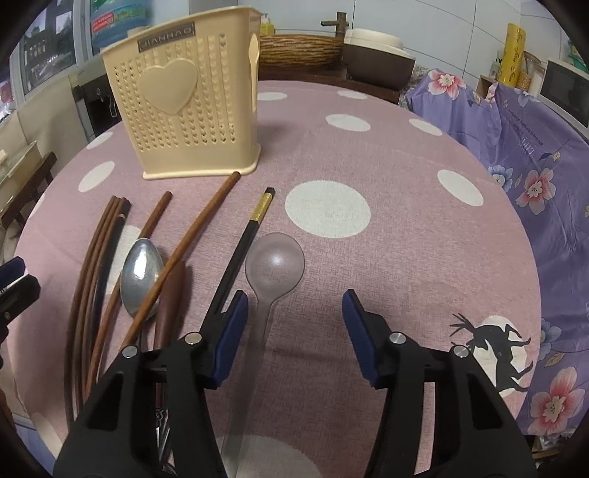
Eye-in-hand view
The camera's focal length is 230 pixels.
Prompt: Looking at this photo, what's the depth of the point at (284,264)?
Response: 14.2 centimetres.

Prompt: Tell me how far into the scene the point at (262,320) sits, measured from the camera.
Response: 12.3 centimetres.

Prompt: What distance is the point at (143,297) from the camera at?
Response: 11.6 centimetres.

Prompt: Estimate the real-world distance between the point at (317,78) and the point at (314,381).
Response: 75.9 centimetres.

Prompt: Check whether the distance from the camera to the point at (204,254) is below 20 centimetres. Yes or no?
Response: Yes.

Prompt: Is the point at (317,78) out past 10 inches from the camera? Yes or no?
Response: Yes.

